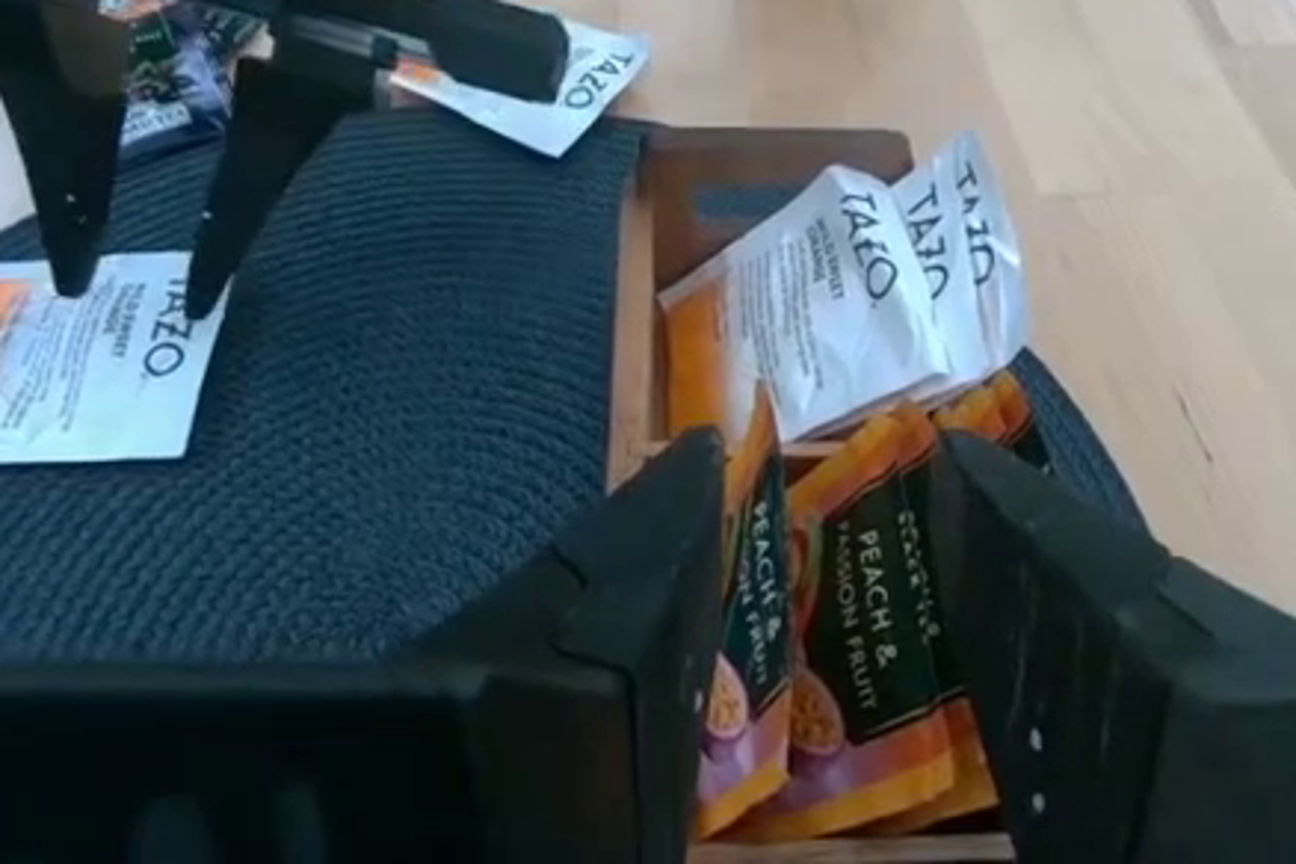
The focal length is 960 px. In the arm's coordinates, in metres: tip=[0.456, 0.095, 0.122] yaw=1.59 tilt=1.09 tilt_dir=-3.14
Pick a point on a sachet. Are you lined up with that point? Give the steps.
Sachet: at (54, 362)
Where the gripper would land if it went straight down: (800, 737)
Gap right in the image ≈ -0.201 m
Gap up in the image ≈ 0.111 m
Image right, in the arm's axes = (cos(yaw), sin(yaw)) = (cos(1.59), sin(1.59)) = (-0.019, 1.000)
Image up, in the arm's axes = (-sin(yaw), cos(yaw)) = (-1.000, -0.019)
Move = gap right × image right + gap up × image up = -0.201 × (-0.019, 1.000) + 0.111 × (-1.000, -0.019) = (-0.107, -0.203) m
Target = tip + move = (0.456, 0.095) + (-0.107, -0.203) = (0.349, -0.108) m
Length of the move = √((-0.107)² + (-0.203)²) = 0.229 m
Lined up (within 0.02 m)? 0.229 ≥ 0.02, so no
